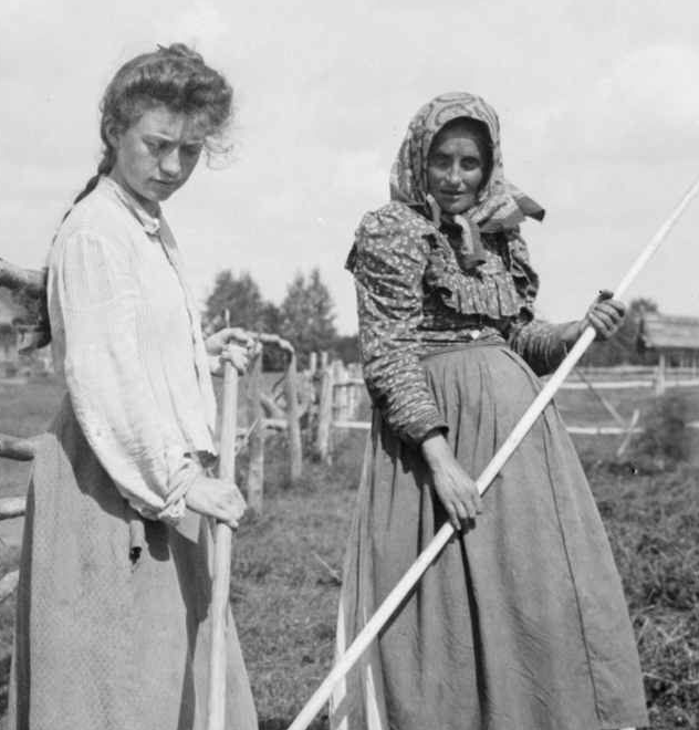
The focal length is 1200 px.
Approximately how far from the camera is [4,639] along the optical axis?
556 centimetres

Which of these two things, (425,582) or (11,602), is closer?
(425,582)

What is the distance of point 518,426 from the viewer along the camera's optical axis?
306cm

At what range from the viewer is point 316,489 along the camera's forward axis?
11.4 m

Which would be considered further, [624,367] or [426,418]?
[624,367]

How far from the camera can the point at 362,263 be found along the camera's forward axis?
3.22 meters

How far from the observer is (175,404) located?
8.00ft

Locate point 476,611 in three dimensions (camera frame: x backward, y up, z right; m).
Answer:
(-3.09, -0.63, 0.33)

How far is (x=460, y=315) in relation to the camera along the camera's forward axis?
3.29m

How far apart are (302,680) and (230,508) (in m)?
2.42

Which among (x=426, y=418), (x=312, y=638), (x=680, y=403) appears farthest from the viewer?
(x=680, y=403)

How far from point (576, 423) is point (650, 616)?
1529 centimetres

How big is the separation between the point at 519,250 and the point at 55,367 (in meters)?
1.41

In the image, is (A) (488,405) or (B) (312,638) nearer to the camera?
(A) (488,405)

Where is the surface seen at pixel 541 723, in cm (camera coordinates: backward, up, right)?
(-305, -91, 49)

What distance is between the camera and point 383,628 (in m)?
3.16

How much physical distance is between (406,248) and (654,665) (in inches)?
77.4

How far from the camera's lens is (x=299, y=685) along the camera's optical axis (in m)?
4.52

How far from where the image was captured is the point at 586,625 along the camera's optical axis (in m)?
3.09

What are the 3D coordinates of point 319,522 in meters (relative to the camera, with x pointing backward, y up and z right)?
(-9.10, -1.20, -0.23)

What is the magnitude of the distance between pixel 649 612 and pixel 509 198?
8.07 feet

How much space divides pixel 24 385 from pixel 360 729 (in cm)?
2704

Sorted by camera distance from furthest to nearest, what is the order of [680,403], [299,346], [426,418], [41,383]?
[41,383], [299,346], [680,403], [426,418]
